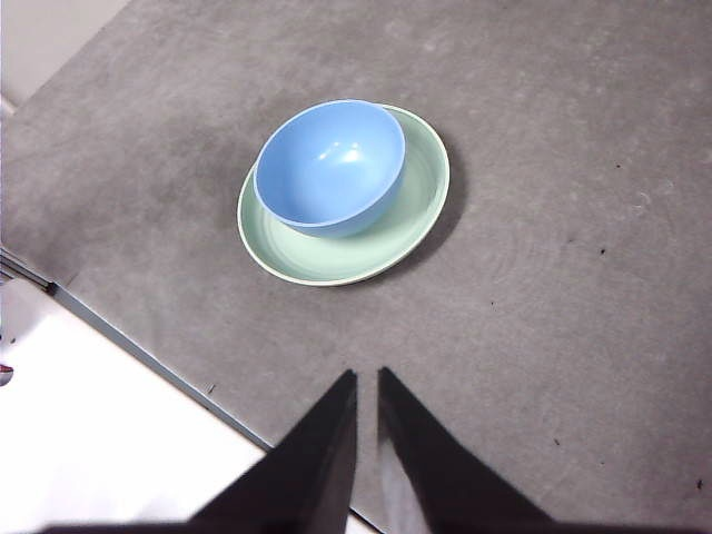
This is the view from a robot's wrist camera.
**Question:** In this photo, does the bowl seen at (329, 166) lie less than 19 centimetres from the point the shot was taken from? Answer yes or no.
**Answer:** No.

**Question:** In this picture, how far from the camera is the plate seen at (395, 234)? Report lengths in centimeters. No need to be exact. Say it as you would aloud.
**Answer:** Forty-three centimetres.

**Question:** Guess how far the tabletop seen at (579, 333) is from the lens. Report lengths in centimeters. No need to be exact. Say it as you would aloud.
**Answer:** Thirty-six centimetres.

**Question:** Is the surface at (46, 152) at a shallower depth than the surface at (108, 270)? Answer yes or no.
**Answer:** No.

**Question:** Is the surface at (215, 334) nearer the camera than the surface at (656, 260), or is it the reverse?
**Answer:** The surface at (656, 260).

